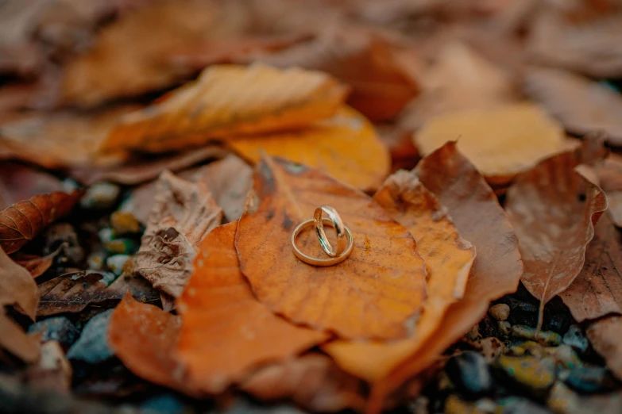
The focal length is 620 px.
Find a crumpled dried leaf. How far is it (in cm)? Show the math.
Location: (229, 109)
Endpoints: (103, 143), (344, 86)
Size in pixels = sqrt((344 - 103)^2 + (143 - 86)^2) = 248 px
Actual size: about 10.7 cm
Distance = focal length * actual size / size in pixels = 620 * 10.7 / 248 = 26.8 cm
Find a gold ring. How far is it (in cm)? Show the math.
Location: (320, 260)
Endpoints: (291, 238), (351, 252)
Size in pixels = sqrt((351 - 291)^2 + (252 - 238)^2) = 62 px
Actual size: about 2.0 cm
Distance = focal length * actual size / size in pixels = 620 * 2.0 / 62 = 20.0 cm
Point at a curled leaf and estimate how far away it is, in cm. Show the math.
Location: (340, 286)
Endpoints: (249, 196), (415, 321)
Size in pixels = sqrt((415 - 249)^2 + (321 - 196)^2) = 208 px
Actual size: about 6.8 cm
Distance = focal length * actual size / size in pixels = 620 * 6.8 / 208 = 20.3 cm
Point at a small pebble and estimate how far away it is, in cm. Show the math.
Location: (528, 372)
Endpoints: (496, 362), (554, 380)
Size in pixels = sqrt((554 - 496)^2 + (380 - 362)^2) = 61 px
Actual size: about 1.9 cm
Distance = focal length * actual size / size in pixels = 620 * 1.9 / 61 = 19.3 cm
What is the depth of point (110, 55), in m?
0.35
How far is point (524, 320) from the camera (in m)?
0.21
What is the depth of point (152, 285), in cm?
21.8
